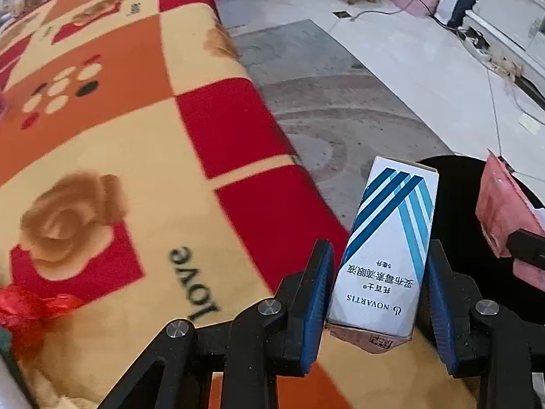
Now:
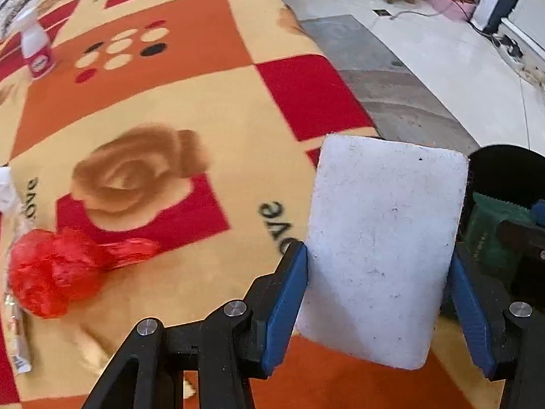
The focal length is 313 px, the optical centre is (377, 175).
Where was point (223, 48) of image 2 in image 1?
[147, 81]
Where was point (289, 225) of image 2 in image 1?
[196, 271]
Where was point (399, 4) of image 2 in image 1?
[360, 4]
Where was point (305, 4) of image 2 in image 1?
[265, 12]
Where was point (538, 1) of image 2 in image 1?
out of view
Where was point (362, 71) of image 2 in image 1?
[321, 77]
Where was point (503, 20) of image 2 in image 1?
[467, 12]
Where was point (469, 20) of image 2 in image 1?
[432, 15]
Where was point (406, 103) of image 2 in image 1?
[367, 106]
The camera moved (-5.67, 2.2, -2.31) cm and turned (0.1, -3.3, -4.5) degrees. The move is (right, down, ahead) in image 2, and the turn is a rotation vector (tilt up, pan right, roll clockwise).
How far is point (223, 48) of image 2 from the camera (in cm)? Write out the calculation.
Same point in image 1: (147, 81)
Lens distortion: too large to triangulate
Depth ~ 31.4 cm
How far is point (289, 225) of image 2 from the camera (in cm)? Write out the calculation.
Same point in image 1: (196, 271)
Lens distortion: too large to triangulate
Depth ~ 21.3 cm
